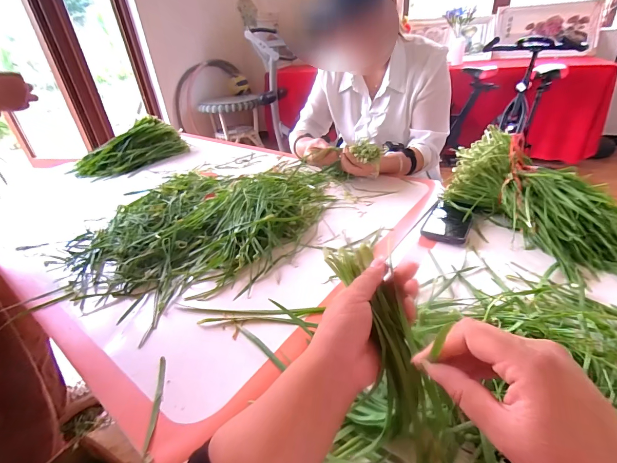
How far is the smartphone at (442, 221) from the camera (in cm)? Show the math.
Edges: (426, 217), (468, 231)
True size across the view ≈ 8.8 cm
Apparent size = √((468 - 426)² + (231 - 217)²) = 44 px
Focal length ≈ 320 px
Distance from the camera = focal length × true size / apparent size = 320 × 8.8 / 44 = 64.0 cm
